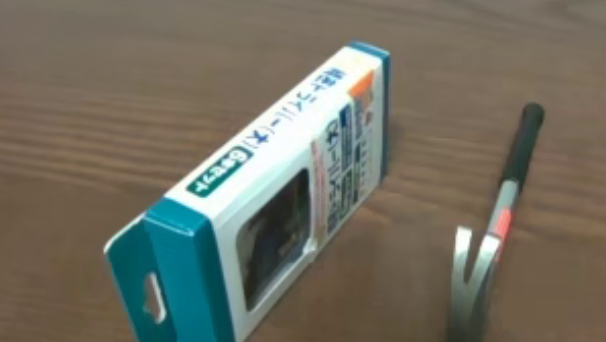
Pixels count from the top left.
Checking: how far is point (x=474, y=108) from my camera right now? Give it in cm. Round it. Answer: approx. 39 centimeters
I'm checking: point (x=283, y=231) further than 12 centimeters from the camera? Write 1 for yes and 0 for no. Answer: 1
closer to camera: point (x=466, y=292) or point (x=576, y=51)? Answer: point (x=466, y=292)
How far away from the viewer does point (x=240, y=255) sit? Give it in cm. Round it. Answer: approx. 25 centimeters
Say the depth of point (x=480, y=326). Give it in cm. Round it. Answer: approx. 25 centimeters
